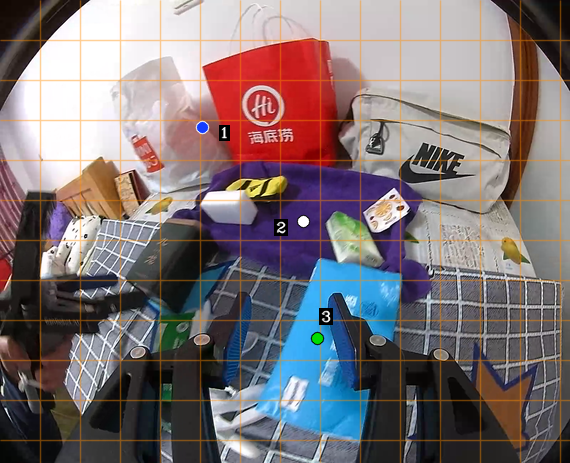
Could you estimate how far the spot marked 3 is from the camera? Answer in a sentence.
It's about 16.3cm away.
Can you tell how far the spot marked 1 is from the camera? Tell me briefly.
42.5cm, roughly.
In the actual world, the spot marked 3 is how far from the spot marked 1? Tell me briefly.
Best guess: 48.2cm.
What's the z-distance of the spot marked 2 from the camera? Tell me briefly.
Maybe 33.8cm.
